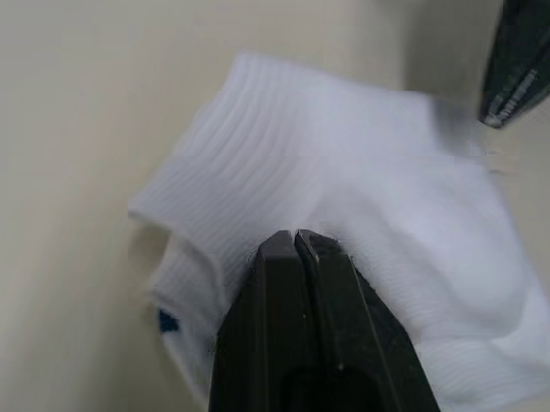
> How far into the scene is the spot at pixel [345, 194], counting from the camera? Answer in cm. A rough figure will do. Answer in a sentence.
From the lens, the spot at pixel [345, 194] is about 11 cm away.
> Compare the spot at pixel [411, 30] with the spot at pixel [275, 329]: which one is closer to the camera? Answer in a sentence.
In the depth comparison of the spot at pixel [411, 30] and the spot at pixel [275, 329], the closer one is the spot at pixel [275, 329].
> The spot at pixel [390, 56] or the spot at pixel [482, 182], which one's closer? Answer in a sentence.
Of the spot at pixel [482, 182] and the spot at pixel [390, 56], the camera is closer to the spot at pixel [482, 182].
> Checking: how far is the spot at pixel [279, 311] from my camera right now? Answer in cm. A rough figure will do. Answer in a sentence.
Along the camera's viewing axis, the spot at pixel [279, 311] is 6 cm out.
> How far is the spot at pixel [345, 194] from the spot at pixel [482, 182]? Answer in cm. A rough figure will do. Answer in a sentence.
A straight line from the spot at pixel [345, 194] to the spot at pixel [482, 182] would be 5 cm long.
